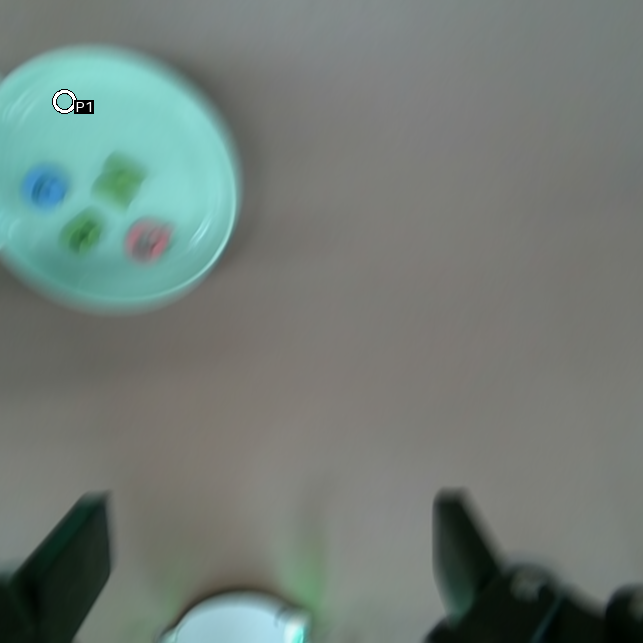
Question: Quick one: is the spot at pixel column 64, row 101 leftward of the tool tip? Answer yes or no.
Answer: Yes

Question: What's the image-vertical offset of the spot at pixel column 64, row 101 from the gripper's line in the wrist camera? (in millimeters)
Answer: Go 181 mm up.

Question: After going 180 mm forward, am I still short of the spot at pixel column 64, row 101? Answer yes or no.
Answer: Yes

